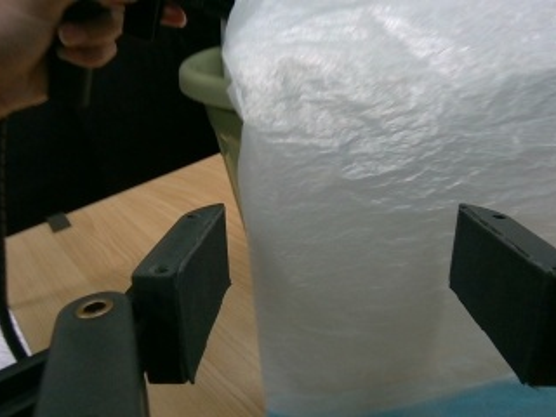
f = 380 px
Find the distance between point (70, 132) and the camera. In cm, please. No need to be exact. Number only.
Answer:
115
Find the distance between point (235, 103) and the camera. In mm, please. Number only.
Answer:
156
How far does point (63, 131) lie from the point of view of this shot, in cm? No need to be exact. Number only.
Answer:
114
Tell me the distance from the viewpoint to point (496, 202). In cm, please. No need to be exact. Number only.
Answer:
15
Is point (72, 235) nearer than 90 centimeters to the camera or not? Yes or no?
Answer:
yes
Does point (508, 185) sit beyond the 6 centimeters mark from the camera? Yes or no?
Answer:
yes
